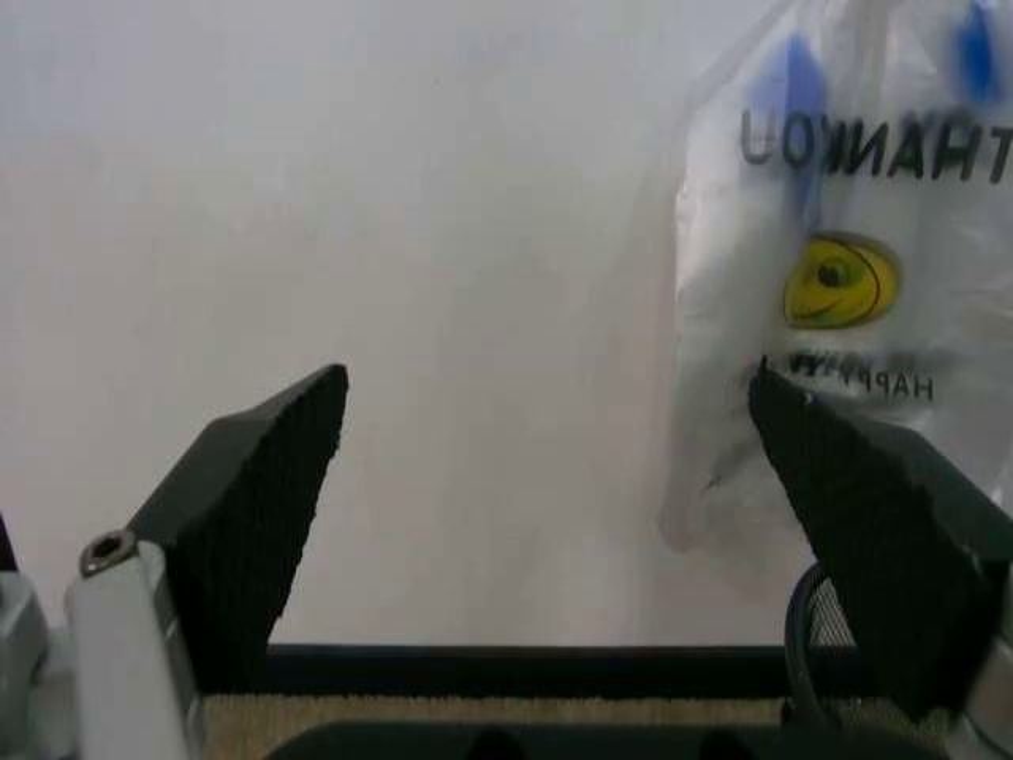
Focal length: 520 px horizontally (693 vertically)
**Looking at this picture, how long is the yellow emblem near (842, 285)? Tell me briefly.**
Somewhere around 9.2 cm.

**depth from camera for the smiley bag near (842, 222)
Tell me briefly.**
Depth: 41.9 cm.

